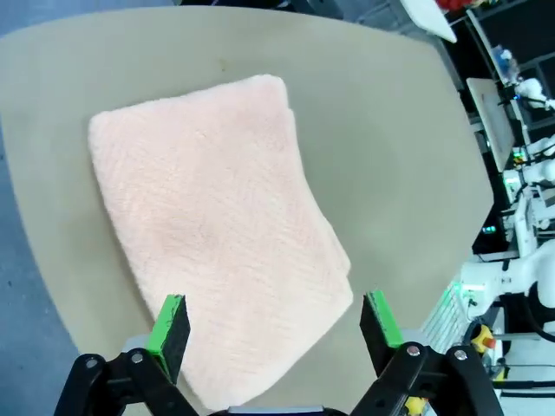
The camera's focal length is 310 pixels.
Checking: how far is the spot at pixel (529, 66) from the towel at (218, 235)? 478.7 centimeters
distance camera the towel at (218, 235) 29.8 centimeters
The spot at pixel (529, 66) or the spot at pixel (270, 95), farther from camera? the spot at pixel (529, 66)
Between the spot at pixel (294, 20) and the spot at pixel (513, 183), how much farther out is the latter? 110.9 centimeters
